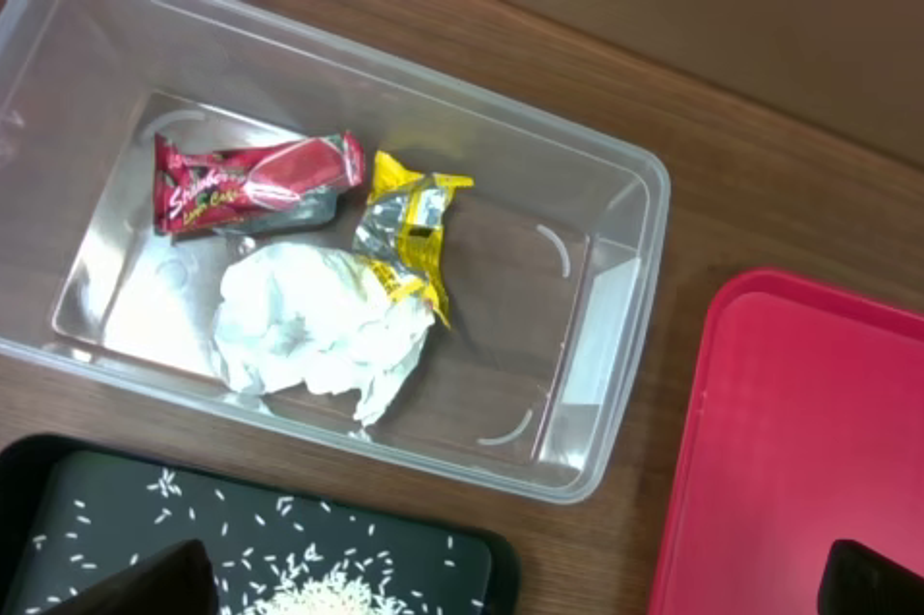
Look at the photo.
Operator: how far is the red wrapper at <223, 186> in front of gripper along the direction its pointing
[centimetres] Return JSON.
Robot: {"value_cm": 28.1}
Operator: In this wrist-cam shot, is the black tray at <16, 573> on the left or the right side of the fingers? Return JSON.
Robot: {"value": "left"}
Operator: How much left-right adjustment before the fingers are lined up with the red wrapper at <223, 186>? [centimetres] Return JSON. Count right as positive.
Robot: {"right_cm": -16.7}
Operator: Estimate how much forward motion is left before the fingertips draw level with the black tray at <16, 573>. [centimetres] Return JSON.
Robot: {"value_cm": 17.3}
